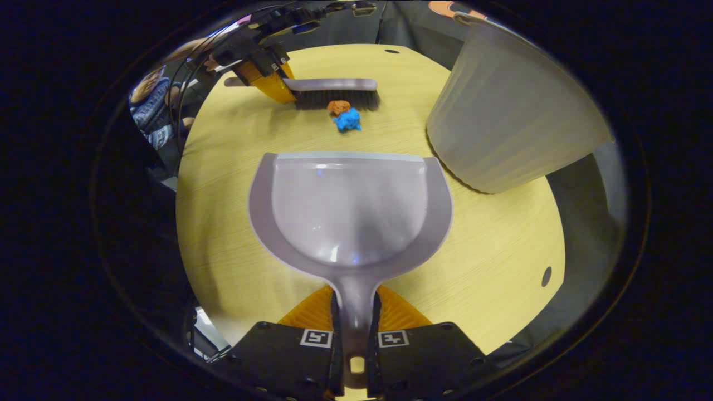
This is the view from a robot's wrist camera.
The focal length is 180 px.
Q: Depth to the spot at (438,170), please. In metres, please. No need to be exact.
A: Roughly 0.19 m
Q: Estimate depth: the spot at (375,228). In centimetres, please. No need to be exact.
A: Roughly 18 cm
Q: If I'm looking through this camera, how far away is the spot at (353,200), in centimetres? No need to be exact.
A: Roughly 19 cm
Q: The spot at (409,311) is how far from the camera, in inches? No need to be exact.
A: Roughly 4 in
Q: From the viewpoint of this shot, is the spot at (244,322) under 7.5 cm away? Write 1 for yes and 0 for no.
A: 0
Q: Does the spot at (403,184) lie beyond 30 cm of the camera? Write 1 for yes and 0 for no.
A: 0
